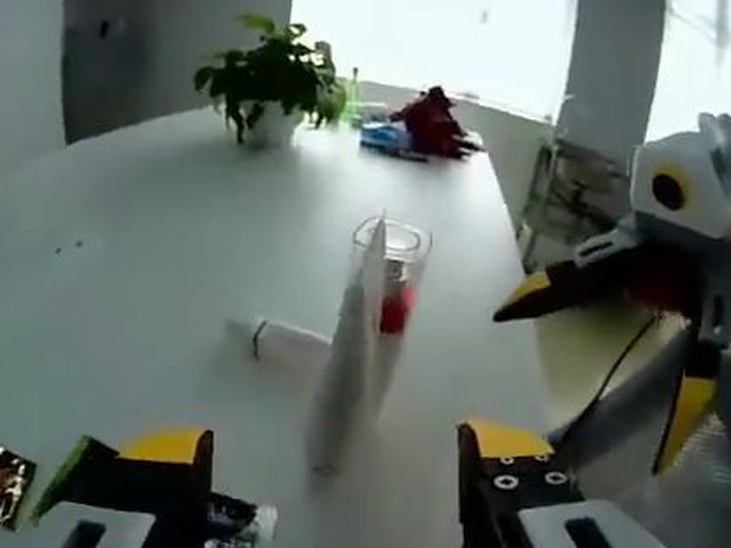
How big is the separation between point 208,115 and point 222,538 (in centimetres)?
139.0

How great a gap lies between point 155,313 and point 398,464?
273 mm

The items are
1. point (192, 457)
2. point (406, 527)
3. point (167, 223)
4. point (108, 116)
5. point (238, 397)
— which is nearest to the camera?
point (192, 457)

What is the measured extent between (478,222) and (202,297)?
51.7 centimetres

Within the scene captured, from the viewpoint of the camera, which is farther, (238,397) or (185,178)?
(185,178)

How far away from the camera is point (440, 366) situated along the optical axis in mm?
350

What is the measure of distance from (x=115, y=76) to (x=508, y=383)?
134.80 inches

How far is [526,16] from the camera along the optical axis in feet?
5.715

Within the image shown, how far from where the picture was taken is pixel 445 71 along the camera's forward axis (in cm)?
205.8

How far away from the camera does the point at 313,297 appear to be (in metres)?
0.408

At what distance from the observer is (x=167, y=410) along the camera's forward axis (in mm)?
250

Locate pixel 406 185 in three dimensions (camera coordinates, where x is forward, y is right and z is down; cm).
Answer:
(79.8, 9.2, -19.3)

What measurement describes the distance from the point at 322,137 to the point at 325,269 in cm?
73.6

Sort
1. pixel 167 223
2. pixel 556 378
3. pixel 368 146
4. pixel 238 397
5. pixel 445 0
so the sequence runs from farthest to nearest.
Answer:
pixel 445 0 > pixel 556 378 > pixel 368 146 > pixel 167 223 > pixel 238 397

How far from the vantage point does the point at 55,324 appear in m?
0.283

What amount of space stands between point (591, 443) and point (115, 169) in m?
0.918

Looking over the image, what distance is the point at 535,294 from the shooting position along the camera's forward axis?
24.0cm

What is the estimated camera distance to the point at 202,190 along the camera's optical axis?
61.1 centimetres

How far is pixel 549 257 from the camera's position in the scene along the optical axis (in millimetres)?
2060

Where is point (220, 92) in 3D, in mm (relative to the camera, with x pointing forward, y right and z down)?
(817, -362, -465)

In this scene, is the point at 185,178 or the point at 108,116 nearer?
the point at 185,178

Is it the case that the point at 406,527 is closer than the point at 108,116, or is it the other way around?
the point at 406,527

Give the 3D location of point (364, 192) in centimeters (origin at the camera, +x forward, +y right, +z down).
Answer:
(71.1, -0.1, -15.8)
